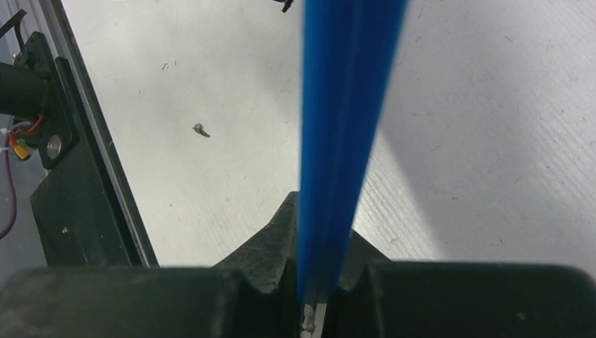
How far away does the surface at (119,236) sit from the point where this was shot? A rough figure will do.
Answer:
About 17 in
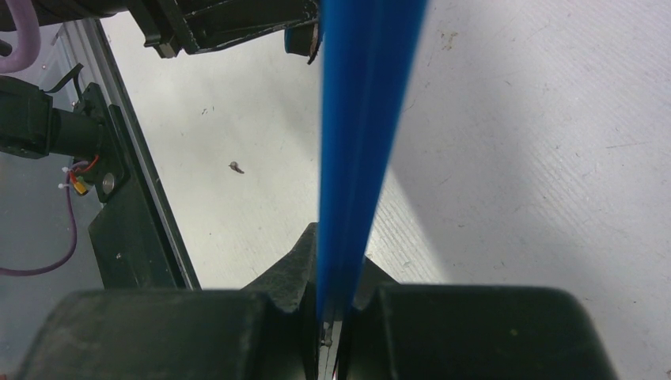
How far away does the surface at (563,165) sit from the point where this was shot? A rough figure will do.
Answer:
About 9 in
